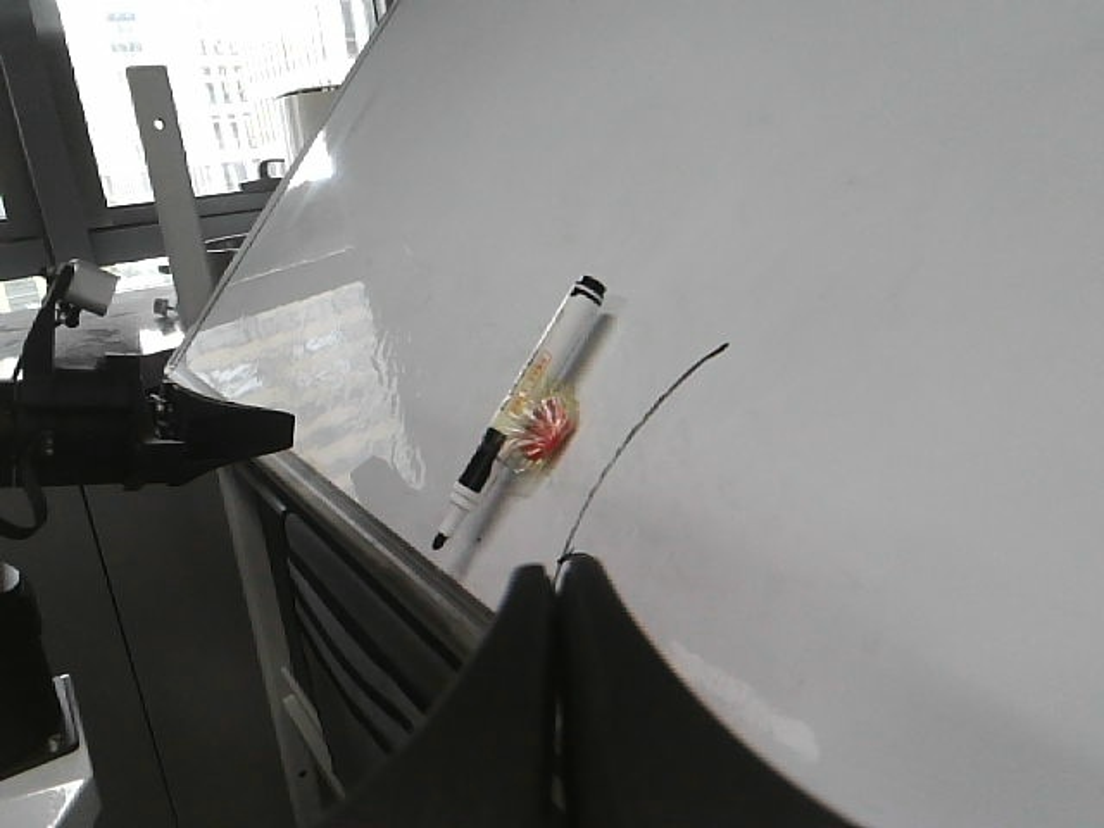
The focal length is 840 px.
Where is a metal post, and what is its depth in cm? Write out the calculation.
Location: (166, 175)
Endpoints: (145, 66), (199, 312)
Apparent span = √((199 - 145)² + (312 - 66)²) = 252 px
Physical span ≈ 23.2 cm
Depth = focal length × physical span / apparent span = 840 × 23.2 / 252 = 77.3 cm
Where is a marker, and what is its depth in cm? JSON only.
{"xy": [558, 344], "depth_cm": 37.4}
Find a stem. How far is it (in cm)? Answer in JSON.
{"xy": [637, 426], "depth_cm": 35.4}
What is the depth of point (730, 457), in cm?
31.1
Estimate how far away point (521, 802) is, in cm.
6.2
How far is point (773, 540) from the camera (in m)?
0.282
